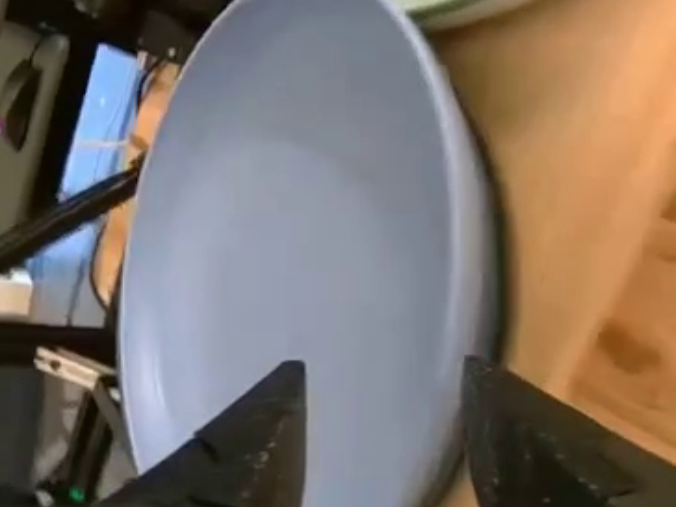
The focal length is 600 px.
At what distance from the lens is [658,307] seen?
0.289 metres

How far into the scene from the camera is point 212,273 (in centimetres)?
24.9

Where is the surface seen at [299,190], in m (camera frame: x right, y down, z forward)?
(-0.014, -0.023, 0.219)

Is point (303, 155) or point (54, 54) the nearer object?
point (303, 155)

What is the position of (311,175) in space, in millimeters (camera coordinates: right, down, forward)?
(-9, -27, 215)

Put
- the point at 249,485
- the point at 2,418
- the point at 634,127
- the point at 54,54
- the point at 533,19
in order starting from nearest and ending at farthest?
1. the point at 249,485
2. the point at 634,127
3. the point at 533,19
4. the point at 54,54
5. the point at 2,418

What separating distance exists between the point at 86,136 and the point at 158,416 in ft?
2.462

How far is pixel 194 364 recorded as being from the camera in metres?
0.246

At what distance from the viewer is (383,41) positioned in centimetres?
16.7

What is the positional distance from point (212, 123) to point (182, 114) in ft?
0.041

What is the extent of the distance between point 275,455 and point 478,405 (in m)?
0.035

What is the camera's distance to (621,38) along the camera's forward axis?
0.168 meters

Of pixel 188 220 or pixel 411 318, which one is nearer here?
pixel 411 318

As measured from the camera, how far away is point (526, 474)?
76 mm

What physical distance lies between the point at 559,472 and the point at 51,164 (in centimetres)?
90.7

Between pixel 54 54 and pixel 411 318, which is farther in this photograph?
pixel 54 54

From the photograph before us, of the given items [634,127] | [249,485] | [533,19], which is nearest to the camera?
[249,485]

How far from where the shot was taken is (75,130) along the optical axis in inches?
34.04

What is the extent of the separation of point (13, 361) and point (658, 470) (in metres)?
0.629

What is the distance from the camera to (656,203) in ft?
0.525

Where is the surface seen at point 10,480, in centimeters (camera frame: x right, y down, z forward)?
(-108.1, 74.7, 193.3)

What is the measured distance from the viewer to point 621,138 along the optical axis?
0.165 m

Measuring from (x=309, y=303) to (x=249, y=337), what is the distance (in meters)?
0.034
